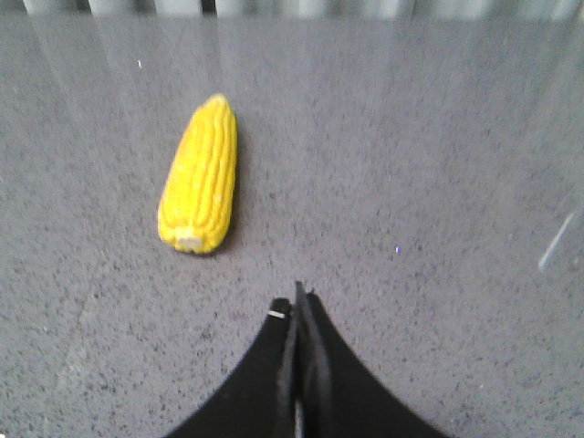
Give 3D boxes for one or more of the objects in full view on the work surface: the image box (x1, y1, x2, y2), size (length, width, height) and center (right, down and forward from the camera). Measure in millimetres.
1. yellow corn cob: [158, 94, 237, 254], [166, 48, 45], [-68, -42, 367] mm

